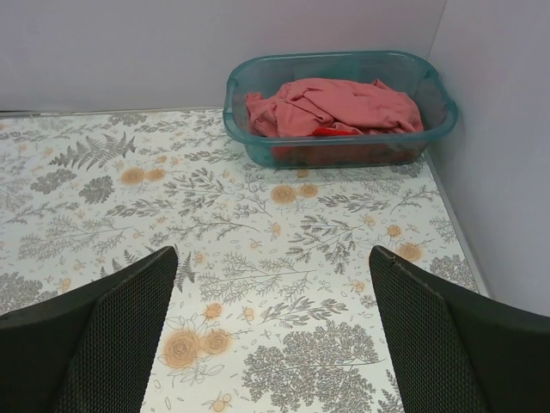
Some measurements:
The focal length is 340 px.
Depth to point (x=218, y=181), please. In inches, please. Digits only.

22.0

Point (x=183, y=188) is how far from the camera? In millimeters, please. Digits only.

553

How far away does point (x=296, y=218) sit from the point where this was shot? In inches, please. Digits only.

19.9

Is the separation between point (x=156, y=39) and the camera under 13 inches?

no

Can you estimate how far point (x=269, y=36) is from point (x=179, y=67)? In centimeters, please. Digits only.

18.6

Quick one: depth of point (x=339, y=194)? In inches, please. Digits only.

21.0

